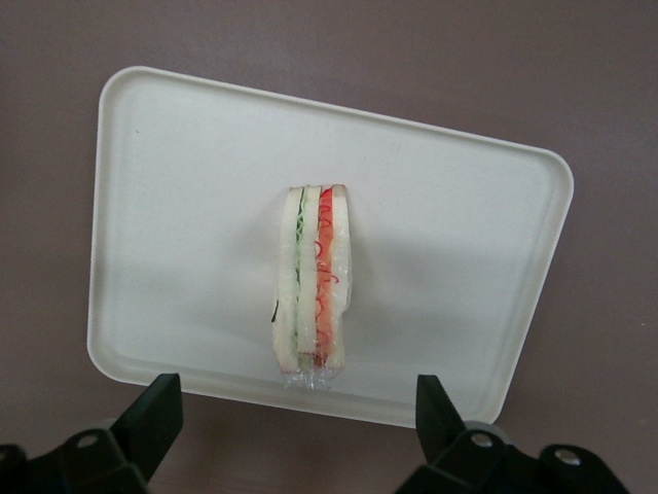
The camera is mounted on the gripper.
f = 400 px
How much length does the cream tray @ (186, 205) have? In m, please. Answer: 0.386 m.
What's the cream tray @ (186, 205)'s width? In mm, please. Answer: 272 mm.
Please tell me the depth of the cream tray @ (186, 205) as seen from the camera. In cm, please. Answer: 32.9 cm.
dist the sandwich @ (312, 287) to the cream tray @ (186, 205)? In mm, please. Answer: 135 mm.
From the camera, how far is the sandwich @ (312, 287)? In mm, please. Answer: 274 mm.
